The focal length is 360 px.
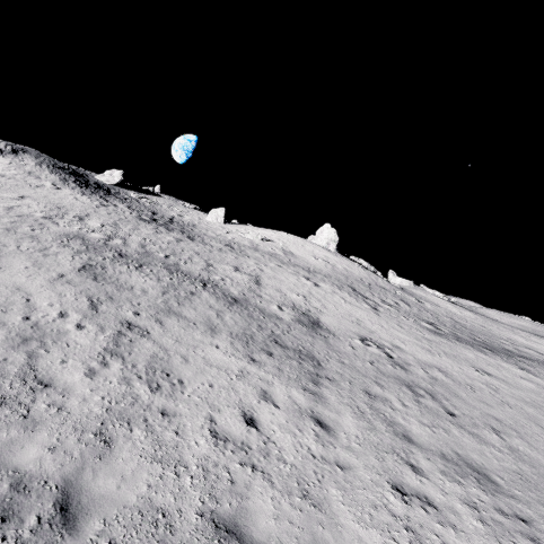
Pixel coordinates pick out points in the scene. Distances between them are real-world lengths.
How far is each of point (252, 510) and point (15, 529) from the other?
345 centimetres

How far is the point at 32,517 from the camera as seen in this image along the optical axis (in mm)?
5397

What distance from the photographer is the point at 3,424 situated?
22.7 feet

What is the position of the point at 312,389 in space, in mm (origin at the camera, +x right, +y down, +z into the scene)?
(1273, 3621, 11298)

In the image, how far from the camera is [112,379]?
9187mm

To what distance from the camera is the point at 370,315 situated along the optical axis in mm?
22901

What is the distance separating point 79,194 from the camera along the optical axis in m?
35.4

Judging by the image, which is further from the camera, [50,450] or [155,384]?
[155,384]

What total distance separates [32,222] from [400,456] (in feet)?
73.2

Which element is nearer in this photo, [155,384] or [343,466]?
[343,466]

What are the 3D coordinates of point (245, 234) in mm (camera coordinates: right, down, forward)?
(-2854, -4291, 40514)

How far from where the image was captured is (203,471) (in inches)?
280

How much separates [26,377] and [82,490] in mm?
3553

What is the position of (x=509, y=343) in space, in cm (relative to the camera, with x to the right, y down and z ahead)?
(1861, 557, 2776)

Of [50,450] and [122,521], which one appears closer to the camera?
[122,521]

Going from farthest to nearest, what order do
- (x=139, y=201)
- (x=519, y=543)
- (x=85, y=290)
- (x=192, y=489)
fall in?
(x=139, y=201), (x=85, y=290), (x=519, y=543), (x=192, y=489)

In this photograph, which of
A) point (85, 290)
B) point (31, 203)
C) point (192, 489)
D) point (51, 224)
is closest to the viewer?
point (192, 489)

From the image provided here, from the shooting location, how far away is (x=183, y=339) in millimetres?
12440

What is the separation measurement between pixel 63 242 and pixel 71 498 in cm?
1663

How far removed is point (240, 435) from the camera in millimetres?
8413

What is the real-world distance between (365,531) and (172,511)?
3.44 metres

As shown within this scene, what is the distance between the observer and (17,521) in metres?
5.28

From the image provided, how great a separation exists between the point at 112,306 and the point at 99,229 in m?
13.1
